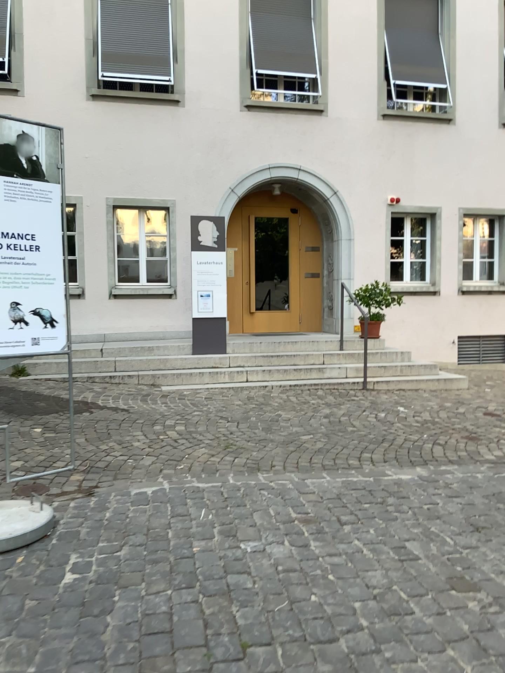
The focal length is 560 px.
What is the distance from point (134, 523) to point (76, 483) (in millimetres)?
838

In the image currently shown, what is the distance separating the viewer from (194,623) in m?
2.17

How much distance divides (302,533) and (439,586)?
2.63 feet

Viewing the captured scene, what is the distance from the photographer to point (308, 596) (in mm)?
2381

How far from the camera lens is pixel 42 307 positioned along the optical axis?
3191mm

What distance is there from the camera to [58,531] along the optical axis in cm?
305

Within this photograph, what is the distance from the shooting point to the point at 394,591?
96.8 inches

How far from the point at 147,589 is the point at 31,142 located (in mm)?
2406

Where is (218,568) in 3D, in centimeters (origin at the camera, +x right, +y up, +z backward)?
(-16, -113, -264)

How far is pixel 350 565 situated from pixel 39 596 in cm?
141

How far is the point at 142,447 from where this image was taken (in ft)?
15.6

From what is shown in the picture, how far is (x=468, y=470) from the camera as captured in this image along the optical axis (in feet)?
14.4

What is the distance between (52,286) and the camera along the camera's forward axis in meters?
3.20

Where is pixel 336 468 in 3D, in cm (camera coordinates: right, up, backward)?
(68, -110, -444)

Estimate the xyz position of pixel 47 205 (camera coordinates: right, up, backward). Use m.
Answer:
(-1.16, 0.71, -3.19)

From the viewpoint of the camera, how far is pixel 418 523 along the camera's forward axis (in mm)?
3289
